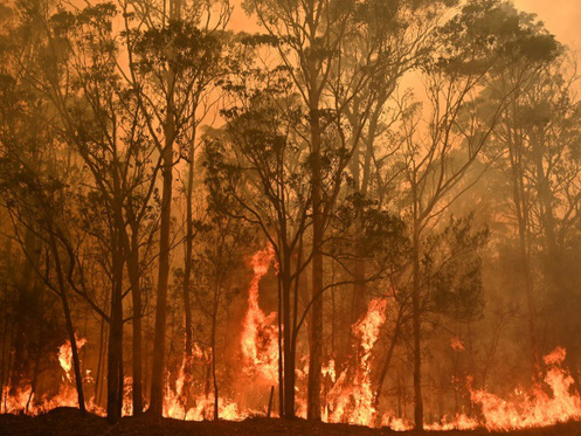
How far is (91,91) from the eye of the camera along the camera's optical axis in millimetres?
17915

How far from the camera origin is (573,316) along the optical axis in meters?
32.8

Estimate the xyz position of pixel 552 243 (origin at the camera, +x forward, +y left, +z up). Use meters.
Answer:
(34.46, -14.97, -1.47)

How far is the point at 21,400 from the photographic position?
90.3 ft

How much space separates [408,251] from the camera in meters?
21.1

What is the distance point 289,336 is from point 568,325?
71.8 feet

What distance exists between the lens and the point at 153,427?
14351mm

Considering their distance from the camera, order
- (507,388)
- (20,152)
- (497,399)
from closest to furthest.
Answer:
(20,152) < (497,399) < (507,388)

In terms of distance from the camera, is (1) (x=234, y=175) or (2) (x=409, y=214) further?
(2) (x=409, y=214)

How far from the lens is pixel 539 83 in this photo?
112ft

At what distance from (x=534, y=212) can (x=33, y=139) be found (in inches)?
1070

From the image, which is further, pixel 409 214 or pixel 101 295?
pixel 101 295

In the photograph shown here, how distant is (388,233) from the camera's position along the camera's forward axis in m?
18.6

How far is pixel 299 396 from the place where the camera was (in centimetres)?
2890

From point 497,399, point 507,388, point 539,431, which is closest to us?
point 539,431

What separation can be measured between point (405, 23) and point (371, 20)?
6.97 feet

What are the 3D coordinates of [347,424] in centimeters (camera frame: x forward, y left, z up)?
(1715, -160, -576)

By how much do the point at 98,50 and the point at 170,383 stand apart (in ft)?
52.1

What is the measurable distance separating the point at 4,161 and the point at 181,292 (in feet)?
35.3

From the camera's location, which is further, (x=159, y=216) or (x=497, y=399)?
(x=497, y=399)

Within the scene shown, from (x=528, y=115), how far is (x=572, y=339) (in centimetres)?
1226

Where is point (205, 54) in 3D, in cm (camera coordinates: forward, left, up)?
(1713, 236, 455)

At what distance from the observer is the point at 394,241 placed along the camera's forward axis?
19.6 m
